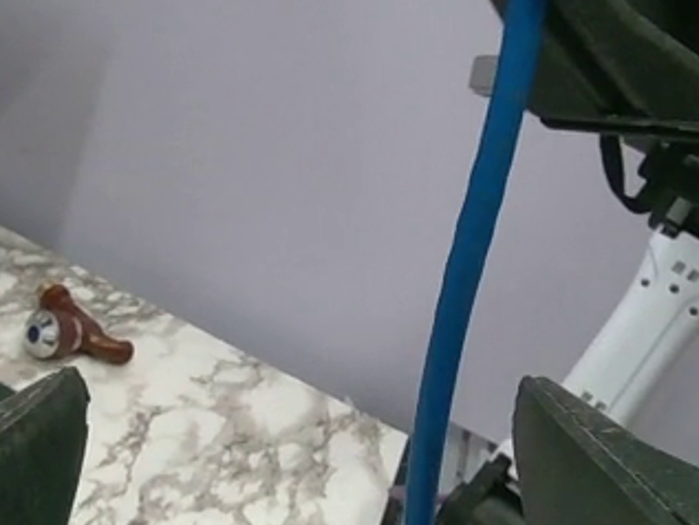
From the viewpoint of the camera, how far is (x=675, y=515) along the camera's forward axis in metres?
0.085

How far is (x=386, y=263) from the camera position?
33.31 inches

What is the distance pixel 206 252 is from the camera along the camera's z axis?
87.5 centimetres

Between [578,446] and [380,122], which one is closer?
[578,446]

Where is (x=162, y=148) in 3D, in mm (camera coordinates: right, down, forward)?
(-185, -112, 854)

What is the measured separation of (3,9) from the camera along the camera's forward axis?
32.99 inches

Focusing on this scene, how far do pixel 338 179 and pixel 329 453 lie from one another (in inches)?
10.16

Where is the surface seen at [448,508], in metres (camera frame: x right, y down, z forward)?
(0.062, 0.153, 0.534)

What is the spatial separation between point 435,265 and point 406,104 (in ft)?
0.511

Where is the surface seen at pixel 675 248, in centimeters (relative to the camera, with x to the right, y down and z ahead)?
(18.4, -0.8, 48.9)

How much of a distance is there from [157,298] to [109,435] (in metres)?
0.265

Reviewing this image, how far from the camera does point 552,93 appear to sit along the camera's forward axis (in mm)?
182

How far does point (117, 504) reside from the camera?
589 mm

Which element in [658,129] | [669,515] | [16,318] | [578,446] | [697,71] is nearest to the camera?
[669,515]

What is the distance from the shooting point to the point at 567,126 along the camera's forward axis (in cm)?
20.4

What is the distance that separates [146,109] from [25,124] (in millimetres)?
133

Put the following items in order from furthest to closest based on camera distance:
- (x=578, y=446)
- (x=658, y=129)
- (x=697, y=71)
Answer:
(x=658, y=129) → (x=697, y=71) → (x=578, y=446)

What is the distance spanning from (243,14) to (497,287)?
0.348 m

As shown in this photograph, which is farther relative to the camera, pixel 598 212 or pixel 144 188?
pixel 144 188

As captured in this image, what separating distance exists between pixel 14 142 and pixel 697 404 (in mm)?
720

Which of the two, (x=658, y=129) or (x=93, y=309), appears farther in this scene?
(x=93, y=309)

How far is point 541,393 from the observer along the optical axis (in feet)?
0.428

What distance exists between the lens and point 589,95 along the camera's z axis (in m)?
0.176
